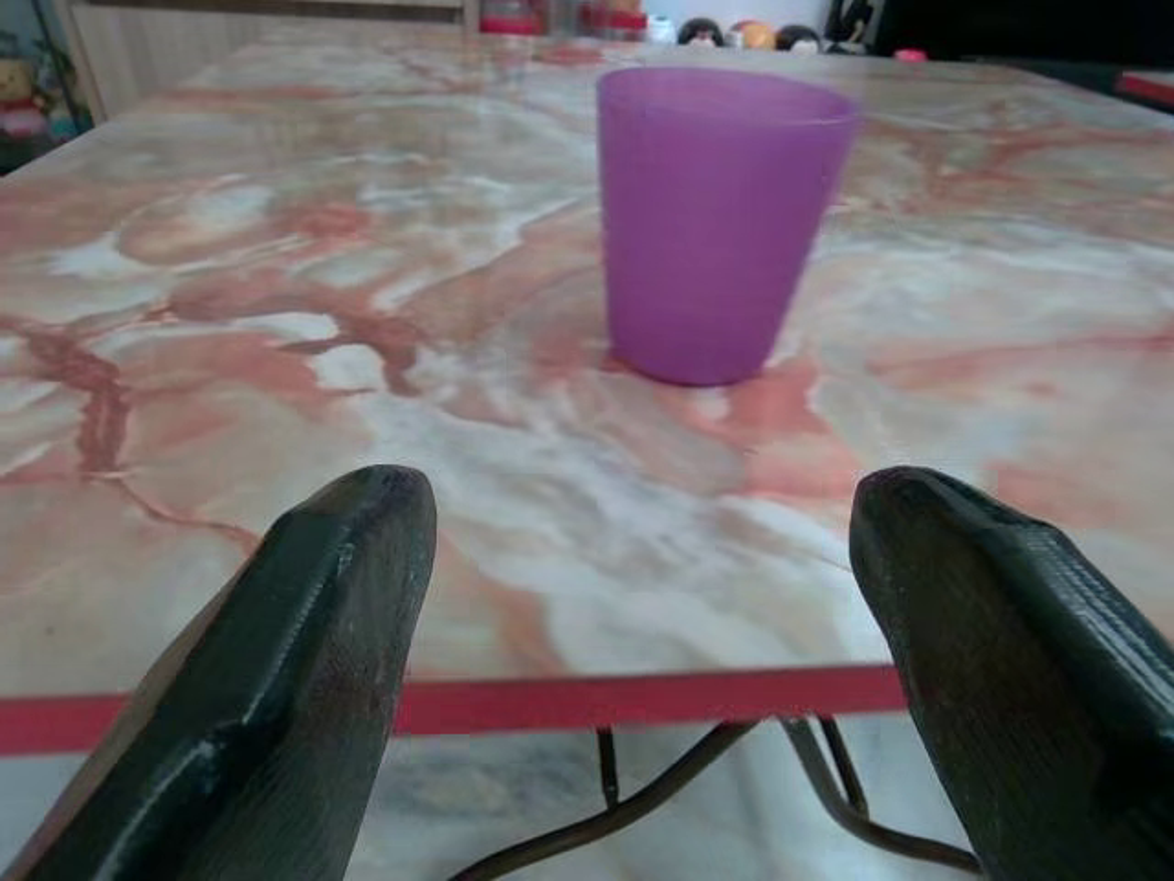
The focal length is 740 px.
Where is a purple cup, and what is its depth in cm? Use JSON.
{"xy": [719, 160], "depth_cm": 18.8}
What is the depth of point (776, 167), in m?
0.192
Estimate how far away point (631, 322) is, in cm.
23.1
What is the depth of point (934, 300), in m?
0.307
